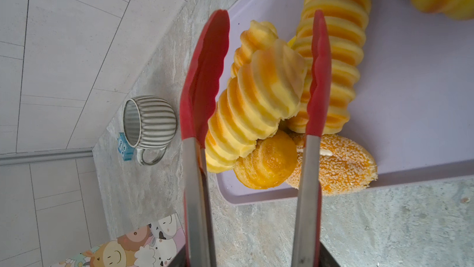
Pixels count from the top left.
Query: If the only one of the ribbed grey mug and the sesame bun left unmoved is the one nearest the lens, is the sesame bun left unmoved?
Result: Yes
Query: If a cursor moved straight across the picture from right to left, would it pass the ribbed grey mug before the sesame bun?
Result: No
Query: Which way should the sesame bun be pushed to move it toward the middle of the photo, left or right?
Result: Left
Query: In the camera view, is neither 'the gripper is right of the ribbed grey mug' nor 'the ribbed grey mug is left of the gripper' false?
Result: Yes
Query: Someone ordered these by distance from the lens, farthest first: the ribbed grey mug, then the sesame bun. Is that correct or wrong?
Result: Correct
